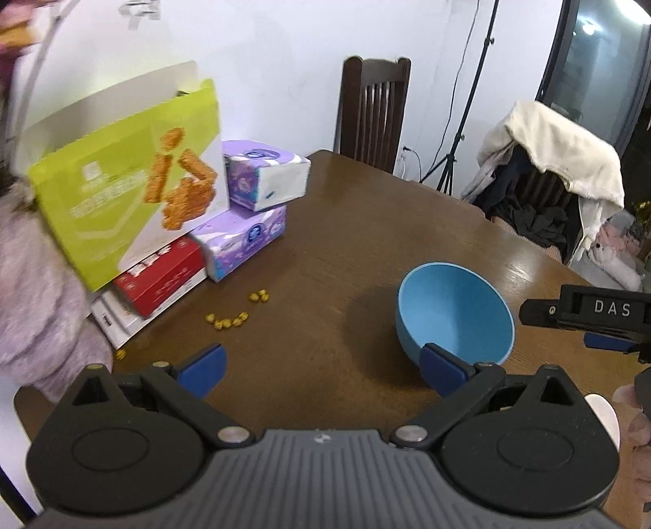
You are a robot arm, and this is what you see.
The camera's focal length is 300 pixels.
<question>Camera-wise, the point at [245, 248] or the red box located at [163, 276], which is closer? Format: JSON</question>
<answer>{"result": "red box located at [163, 276]"}</answer>
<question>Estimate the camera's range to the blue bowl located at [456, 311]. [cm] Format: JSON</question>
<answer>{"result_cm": 37.4}</answer>
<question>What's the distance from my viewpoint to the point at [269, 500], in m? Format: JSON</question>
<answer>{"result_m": 0.040}</answer>
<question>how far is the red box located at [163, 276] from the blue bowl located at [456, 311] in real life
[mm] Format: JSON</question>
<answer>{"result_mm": 364}</answer>
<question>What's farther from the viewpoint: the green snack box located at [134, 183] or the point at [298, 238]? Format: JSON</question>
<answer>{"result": "point at [298, 238]"}</answer>
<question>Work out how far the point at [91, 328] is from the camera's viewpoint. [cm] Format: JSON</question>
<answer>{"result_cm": 25.8}</answer>
